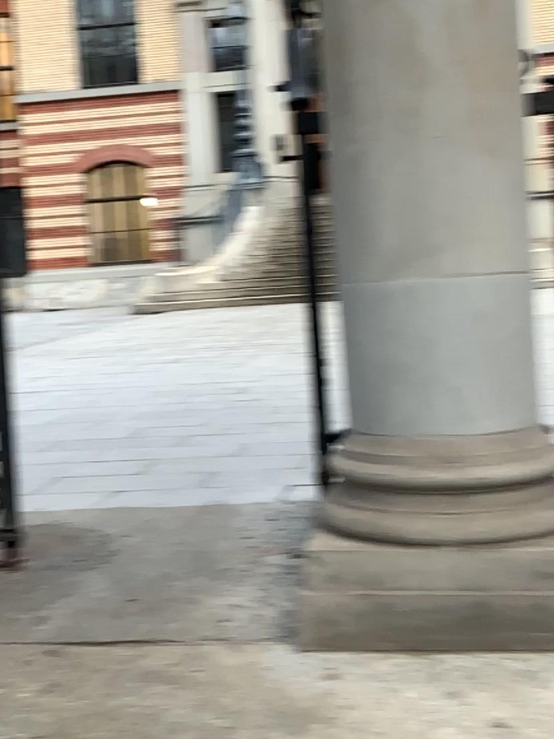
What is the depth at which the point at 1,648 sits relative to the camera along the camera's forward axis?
2065mm

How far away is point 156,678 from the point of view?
1.87 meters

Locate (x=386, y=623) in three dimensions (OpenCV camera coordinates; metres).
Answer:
(0.19, 0.45, 1.93)

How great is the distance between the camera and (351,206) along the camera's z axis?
6.60 feet

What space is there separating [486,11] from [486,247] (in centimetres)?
44

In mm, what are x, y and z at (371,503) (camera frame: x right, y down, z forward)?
(175, 245, 2011)

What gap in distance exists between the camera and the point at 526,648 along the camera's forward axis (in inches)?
74.4

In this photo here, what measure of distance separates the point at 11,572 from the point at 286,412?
2.26 metres

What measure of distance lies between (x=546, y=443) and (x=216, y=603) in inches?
30.1

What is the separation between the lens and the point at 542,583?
1922 millimetres

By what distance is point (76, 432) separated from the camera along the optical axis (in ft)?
15.1

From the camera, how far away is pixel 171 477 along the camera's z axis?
3787 millimetres

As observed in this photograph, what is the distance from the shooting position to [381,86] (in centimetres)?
195

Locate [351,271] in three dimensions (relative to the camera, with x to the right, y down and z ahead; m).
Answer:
(0.14, -0.18, 2.03)

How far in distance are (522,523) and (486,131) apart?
716mm

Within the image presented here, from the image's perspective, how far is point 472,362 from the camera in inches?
78.1
